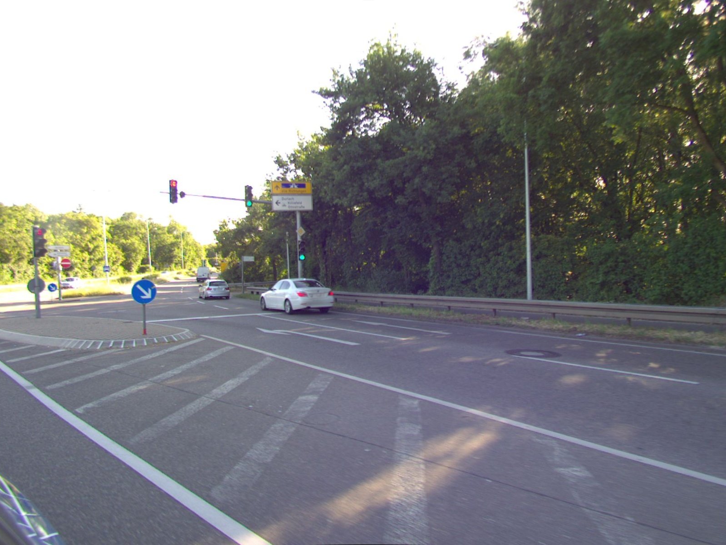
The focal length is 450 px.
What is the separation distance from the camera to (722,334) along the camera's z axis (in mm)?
10025

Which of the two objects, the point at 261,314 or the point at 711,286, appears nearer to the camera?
the point at 711,286

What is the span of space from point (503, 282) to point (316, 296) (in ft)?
23.7

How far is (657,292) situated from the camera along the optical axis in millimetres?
12808

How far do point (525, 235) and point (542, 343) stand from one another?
807 centimetres

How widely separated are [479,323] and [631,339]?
14.0 ft

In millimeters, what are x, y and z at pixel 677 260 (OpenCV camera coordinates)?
(8831, -340, 12529)

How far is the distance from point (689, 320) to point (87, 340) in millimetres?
13374

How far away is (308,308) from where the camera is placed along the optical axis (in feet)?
55.7

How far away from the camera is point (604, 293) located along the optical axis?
14.2 metres

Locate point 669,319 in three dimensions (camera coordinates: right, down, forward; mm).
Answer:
(6746, 999, 9849)

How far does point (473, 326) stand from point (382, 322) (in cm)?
335

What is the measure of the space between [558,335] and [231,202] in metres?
18.2

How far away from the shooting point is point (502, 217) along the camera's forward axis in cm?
1827

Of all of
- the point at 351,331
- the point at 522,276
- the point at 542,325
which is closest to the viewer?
the point at 542,325

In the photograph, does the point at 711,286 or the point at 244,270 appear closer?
the point at 711,286

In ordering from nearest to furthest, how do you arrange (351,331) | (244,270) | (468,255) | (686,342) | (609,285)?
(686,342), (351,331), (609,285), (468,255), (244,270)

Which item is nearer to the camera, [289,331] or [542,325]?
[542,325]

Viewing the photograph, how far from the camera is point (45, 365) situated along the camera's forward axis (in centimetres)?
850

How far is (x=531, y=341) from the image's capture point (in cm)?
1057

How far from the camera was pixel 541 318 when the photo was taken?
14098mm

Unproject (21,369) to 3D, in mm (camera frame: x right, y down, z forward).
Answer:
(-6131, 1679, 8246)

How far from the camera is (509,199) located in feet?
58.0
